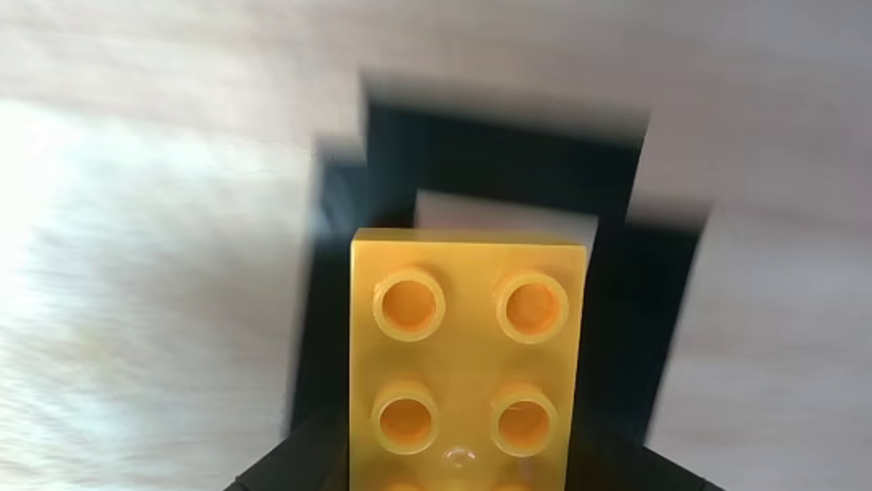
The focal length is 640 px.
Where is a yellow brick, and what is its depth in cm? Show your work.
Position in the image: (464, 336)
Endpoints: (350, 439), (567, 443)
Apparent size = sqrt((567 - 350)^2 + (443 - 439)^2) = 217 px
True size ≈ 3.1 cm
Distance = focal length * true size / apparent size = 640 * 3.1 / 217 = 9.1 cm
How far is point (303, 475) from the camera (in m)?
0.075
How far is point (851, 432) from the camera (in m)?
0.129
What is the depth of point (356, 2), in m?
0.110
